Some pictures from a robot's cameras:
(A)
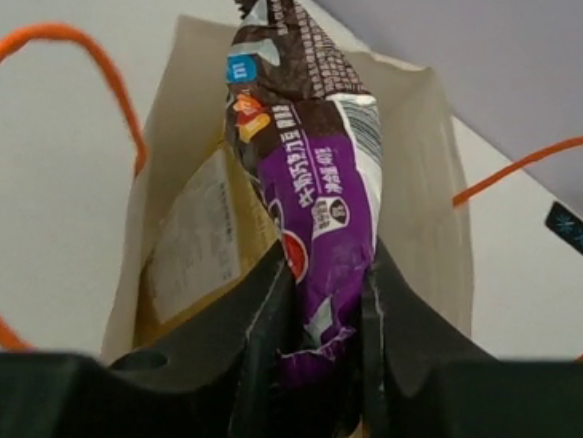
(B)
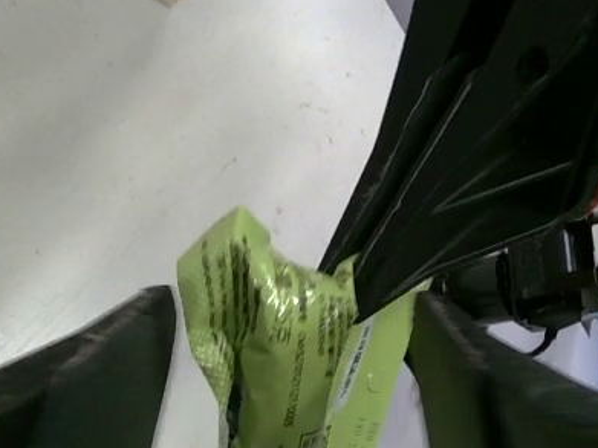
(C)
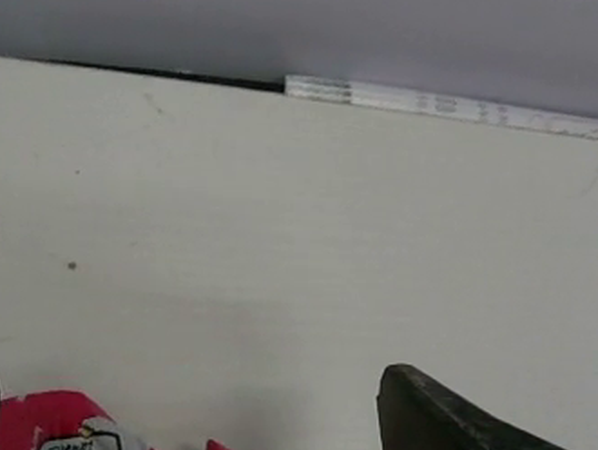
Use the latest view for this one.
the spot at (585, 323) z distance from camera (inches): 8.9
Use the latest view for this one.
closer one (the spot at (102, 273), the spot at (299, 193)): spot at (102, 273)
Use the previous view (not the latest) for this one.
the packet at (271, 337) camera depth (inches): 5.3
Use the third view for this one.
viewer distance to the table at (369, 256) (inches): 8.3
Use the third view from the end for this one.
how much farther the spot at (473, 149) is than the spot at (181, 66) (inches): 13.4
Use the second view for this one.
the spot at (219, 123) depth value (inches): 15.9
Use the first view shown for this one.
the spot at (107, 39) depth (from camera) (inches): 20.9
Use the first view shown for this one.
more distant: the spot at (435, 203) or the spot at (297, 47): spot at (435, 203)
